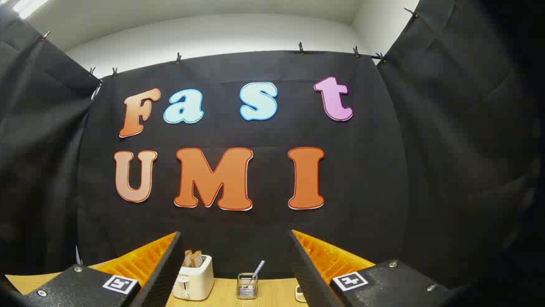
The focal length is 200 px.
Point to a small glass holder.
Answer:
(247, 286)

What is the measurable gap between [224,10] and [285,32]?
813 mm

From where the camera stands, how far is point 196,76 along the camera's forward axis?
3.535 feet

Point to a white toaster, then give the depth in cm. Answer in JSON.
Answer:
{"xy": [193, 281], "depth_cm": 47.9}

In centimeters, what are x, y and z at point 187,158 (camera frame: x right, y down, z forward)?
(-38.3, 2.9, 86.3)

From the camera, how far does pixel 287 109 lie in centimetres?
98.3

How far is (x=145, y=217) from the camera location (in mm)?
788

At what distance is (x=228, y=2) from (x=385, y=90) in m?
1.96

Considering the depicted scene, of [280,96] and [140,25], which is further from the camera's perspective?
[140,25]

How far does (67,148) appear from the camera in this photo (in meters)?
0.78

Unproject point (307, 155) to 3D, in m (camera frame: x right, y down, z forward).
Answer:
(0.157, 0.008, 0.899)

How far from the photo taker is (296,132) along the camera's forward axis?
93.6cm

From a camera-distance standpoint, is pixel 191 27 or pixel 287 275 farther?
pixel 191 27

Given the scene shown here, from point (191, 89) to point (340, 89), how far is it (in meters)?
0.84

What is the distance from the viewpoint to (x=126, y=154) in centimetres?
88.8

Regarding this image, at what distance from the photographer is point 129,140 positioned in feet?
3.01

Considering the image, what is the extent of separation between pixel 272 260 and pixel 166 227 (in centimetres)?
50.1

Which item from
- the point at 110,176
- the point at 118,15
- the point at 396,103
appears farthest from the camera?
the point at 118,15

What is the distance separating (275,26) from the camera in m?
1.76
